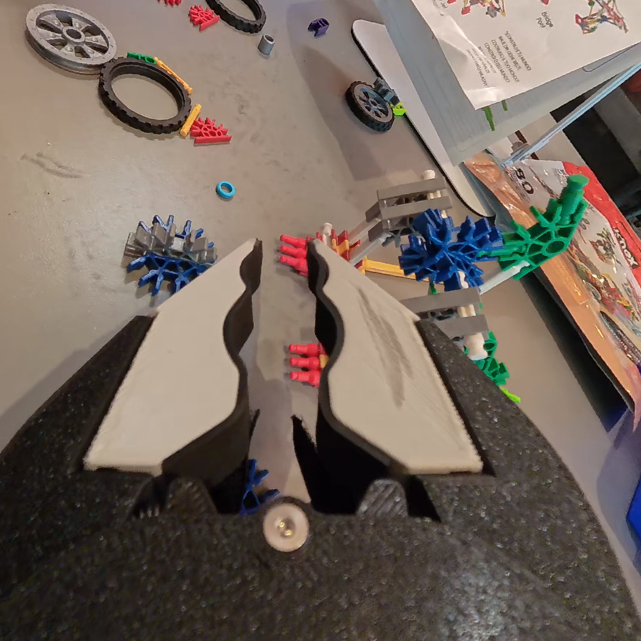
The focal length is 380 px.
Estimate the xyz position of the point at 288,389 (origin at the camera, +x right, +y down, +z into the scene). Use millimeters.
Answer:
(-15, 29, 172)

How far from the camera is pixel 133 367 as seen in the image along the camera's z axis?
79 millimetres

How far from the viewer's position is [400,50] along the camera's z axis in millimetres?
275

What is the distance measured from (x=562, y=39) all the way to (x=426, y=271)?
15.2 centimetres

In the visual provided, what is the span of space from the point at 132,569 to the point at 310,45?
34.9 cm

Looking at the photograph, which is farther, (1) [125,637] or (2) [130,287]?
(2) [130,287]

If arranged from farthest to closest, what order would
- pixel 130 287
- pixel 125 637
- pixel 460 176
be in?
pixel 460 176, pixel 130 287, pixel 125 637

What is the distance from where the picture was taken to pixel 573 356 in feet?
1.063

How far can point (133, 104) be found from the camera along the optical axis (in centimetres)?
17.5

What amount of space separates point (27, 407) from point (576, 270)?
0.424 meters

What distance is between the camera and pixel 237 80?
0.225 metres

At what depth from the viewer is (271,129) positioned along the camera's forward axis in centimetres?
22.6

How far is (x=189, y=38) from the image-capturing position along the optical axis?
0.214 meters

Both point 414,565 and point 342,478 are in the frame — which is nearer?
point 414,565

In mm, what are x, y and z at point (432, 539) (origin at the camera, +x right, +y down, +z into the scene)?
(14, 28, 55)

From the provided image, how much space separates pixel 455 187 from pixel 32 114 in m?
0.293

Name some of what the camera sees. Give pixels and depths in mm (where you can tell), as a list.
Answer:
- small wheel [370,106]: 291 mm
- grey wheel [70,36]: 165 mm
- blue ring [225,190]

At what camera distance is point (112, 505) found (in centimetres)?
5.8
